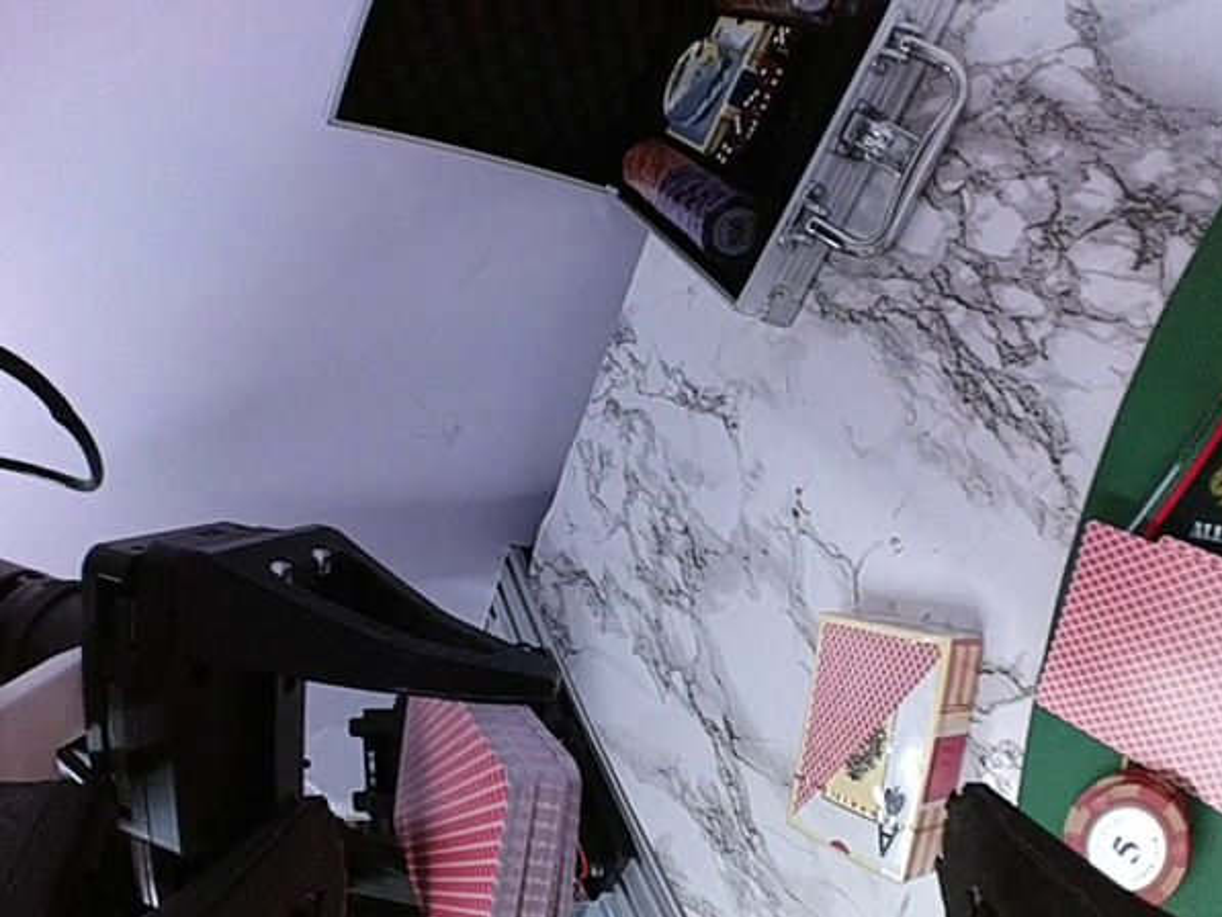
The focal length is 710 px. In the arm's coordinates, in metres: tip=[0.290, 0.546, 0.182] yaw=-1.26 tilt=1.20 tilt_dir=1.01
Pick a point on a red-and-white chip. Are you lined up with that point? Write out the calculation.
Red-and-white chip: pixel (1130, 827)
Spot straight below the gripper: (1103, 744)
Offset right in the picture ≈ 0.011 m
Offset up in the picture ≈ -0.025 m
Picture right, in the arm's axes = (cos(yaw), sin(yaw)) = (cos(-1.26), sin(-1.26)) = (0.306, -0.952)
Picture up, in the arm's axes = (-sin(yaw), cos(yaw)) = (0.952, 0.306)
Move = offset right · picture right + offset up · picture up = 0.011 · (0.306, -0.952) + (-0.025) · (0.952, 0.306) = (-0.020, -0.018) m
Target = tip + move = (0.290, 0.546) + (-0.020, -0.018) = (0.270, 0.528) m
Distance to move = √((-0.020)² + (-0.018)²) = 0.027 m
Lined up (within 0.02 m)? 0.027 ≥ 0.02, so no
